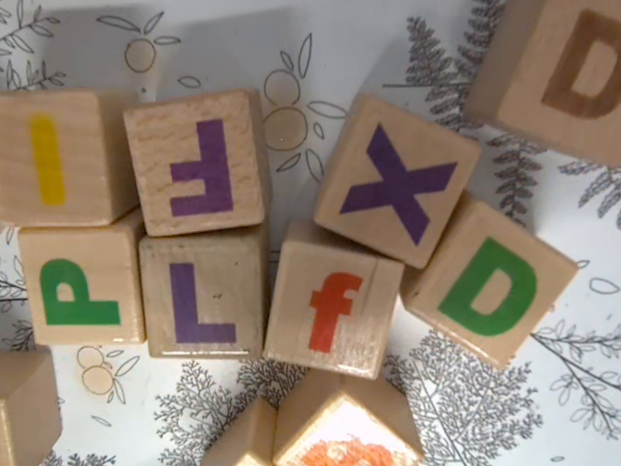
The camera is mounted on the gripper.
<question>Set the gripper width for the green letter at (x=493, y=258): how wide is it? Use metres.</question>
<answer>Around 0.017 meters</answer>
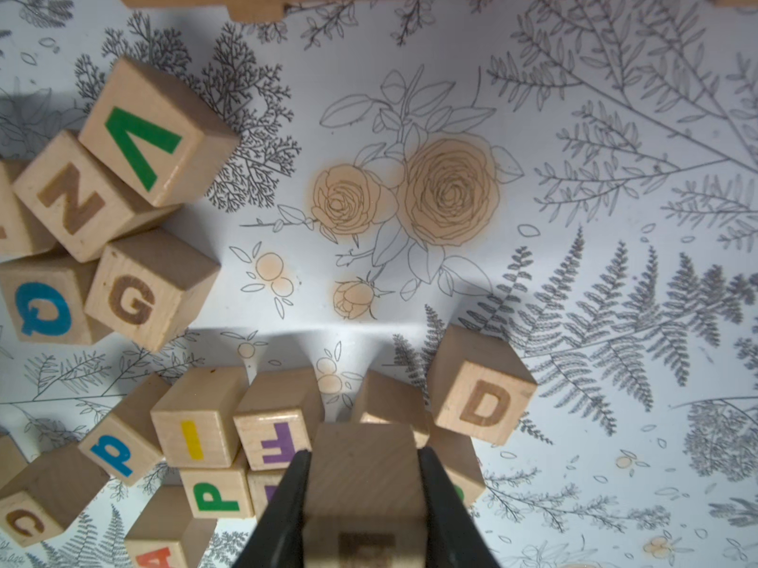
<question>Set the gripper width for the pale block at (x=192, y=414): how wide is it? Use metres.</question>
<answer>Around 0.032 meters</answer>
